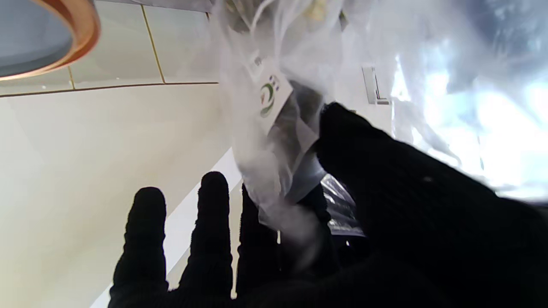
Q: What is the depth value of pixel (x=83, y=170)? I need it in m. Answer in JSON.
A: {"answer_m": 0.301}
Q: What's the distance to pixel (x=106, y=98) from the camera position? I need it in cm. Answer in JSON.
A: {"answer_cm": 32.3}
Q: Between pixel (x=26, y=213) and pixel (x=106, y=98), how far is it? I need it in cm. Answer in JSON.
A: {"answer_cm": 16.8}
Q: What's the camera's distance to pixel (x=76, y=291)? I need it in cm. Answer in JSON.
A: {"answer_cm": 28.0}
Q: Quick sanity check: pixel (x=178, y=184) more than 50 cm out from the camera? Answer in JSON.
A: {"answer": false}
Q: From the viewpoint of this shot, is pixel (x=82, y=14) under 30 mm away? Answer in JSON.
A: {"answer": false}
